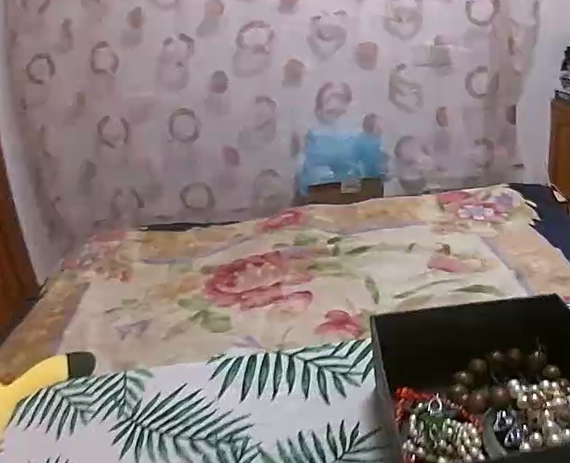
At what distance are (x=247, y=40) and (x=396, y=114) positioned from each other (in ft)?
2.33

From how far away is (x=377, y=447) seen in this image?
0.27m

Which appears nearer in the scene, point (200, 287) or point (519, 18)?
point (200, 287)

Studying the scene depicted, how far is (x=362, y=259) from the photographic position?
1.17 meters

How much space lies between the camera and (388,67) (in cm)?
200.1

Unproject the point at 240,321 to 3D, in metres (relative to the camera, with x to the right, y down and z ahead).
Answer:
(-0.092, 0.176, 0.985)

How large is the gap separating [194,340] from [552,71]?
1.97 m

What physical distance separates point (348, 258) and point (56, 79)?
1.62 m

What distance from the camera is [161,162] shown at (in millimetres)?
2113

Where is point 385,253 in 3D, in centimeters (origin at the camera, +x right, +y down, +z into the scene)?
(24.2, 5.3, 117.2)

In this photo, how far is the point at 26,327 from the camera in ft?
3.35

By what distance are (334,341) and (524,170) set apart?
1.62 m

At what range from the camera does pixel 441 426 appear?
25.2 centimetres

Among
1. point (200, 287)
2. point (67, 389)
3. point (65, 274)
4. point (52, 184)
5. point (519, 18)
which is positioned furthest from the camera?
point (52, 184)

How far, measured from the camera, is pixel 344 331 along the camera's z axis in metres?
0.89

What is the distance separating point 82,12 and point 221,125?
33.18 inches

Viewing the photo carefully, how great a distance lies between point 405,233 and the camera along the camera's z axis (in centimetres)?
126.3

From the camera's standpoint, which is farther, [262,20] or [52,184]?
[52,184]

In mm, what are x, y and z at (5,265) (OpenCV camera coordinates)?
(-776, 47, 1200)

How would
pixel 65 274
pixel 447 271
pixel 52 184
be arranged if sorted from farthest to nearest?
1. pixel 52 184
2. pixel 65 274
3. pixel 447 271

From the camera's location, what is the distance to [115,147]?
2.08 meters

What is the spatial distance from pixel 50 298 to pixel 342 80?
4.684 ft

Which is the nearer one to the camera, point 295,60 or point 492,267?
point 492,267
